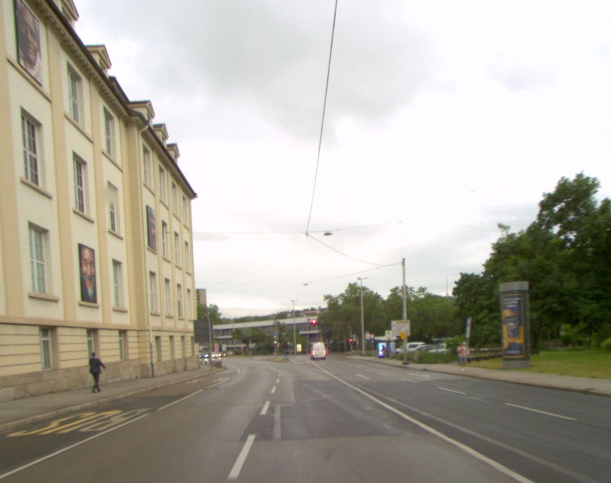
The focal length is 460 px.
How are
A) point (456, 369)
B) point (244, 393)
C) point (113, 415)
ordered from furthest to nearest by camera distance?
point (456, 369), point (244, 393), point (113, 415)

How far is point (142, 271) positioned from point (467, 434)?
28230 millimetres

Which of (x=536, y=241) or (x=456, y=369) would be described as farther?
(x=536, y=241)

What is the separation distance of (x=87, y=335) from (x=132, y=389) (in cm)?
429

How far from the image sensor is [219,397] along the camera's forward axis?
16678 millimetres

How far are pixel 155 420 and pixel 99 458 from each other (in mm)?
4158

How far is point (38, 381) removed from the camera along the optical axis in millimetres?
18037

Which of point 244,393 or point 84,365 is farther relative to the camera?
point 84,365

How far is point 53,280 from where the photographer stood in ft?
69.0

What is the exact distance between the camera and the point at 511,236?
37.8m

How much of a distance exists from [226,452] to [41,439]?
5293 mm

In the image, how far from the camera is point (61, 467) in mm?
6628

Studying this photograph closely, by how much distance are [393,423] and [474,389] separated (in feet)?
27.9

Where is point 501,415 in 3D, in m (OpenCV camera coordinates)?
(4.62, 4.07, 10.32)

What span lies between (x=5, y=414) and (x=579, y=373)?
2145 centimetres

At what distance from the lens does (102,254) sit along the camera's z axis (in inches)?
1053

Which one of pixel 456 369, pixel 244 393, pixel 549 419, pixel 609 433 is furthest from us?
pixel 456 369

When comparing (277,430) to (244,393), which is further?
(244,393)

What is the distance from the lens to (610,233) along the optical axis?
34794 mm

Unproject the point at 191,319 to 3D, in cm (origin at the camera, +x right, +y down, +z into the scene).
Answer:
(-1137, 777, 4513)

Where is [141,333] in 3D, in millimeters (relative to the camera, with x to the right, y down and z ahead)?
(-11458, 6362, 31236)

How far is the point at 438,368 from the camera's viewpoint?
29344 mm

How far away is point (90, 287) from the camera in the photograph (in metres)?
24.5
